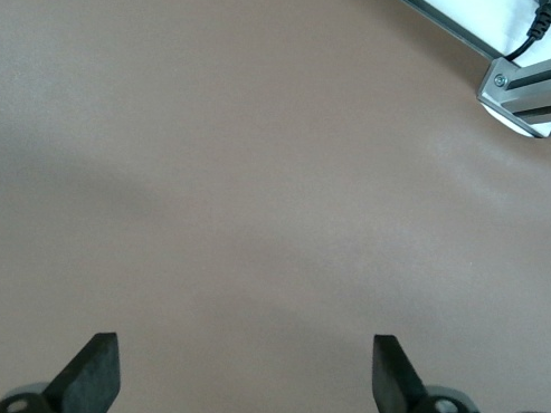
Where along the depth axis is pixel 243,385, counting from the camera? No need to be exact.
377mm
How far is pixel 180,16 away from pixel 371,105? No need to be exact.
178mm
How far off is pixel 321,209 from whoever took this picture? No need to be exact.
378mm
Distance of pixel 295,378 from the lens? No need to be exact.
385mm
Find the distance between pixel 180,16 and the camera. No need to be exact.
347mm
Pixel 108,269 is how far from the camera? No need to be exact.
351mm
